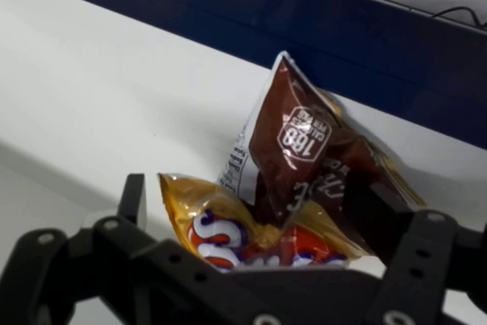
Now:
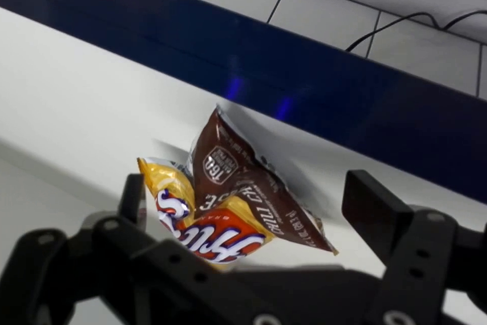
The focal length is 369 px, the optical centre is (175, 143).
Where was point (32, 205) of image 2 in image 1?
[31, 214]
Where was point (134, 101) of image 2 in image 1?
[153, 83]
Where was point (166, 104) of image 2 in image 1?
[194, 85]
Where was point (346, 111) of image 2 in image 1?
[441, 89]
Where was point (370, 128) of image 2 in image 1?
[479, 111]
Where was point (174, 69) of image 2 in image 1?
[208, 35]
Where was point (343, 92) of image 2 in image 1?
[435, 66]
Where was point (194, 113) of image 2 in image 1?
[231, 96]
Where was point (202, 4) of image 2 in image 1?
out of view
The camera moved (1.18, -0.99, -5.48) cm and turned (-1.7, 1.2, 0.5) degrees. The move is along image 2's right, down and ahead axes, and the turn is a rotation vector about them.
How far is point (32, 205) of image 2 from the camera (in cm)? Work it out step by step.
Same point in image 1: (31, 214)
Lens distortion: small
Without the rotation = (31, 214) rotated by (1.7, -1.2, -0.5) degrees = (23, 205)
Disparity in x = 23 - 32 = -9 px, too small to triangulate
Depth by eye ≈ 51.6 cm
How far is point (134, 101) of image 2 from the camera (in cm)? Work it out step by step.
Same point in image 1: (153, 83)
Lens distortion: small
Without the rotation = (153, 83) rotated by (1.7, -1.2, -0.5) degrees = (145, 72)
Disparity in y = 72 - 101 = -29 px
Pixels from centre = 72 - 143 = -71 px
Depth = (focal length * move down - pixels from centre * move ahead) / disparity = (369 * (-0.99) - (-71) * (-5.48)) / (-29) = (-365.31 - 389.08) / (-29) = -754.39 / (-29) = 26.0 cm
